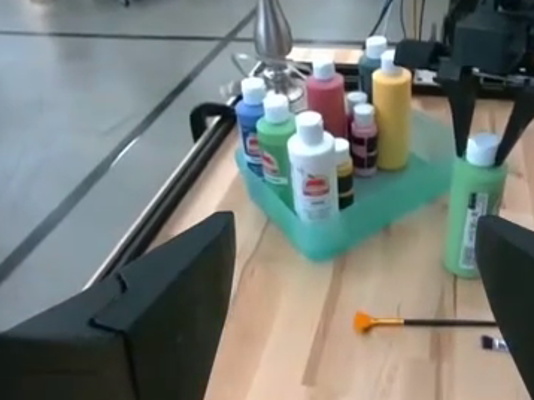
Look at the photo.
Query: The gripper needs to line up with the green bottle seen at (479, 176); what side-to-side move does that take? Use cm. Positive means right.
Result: 13.6
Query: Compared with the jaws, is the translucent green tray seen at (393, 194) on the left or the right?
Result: right
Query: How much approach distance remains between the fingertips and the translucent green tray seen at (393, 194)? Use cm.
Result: 36.1
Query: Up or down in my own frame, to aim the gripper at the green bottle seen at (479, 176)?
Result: down
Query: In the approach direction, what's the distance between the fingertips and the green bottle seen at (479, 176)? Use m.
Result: 0.299
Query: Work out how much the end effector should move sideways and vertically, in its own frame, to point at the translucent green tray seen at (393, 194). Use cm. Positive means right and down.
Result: (7.2, 16.2)
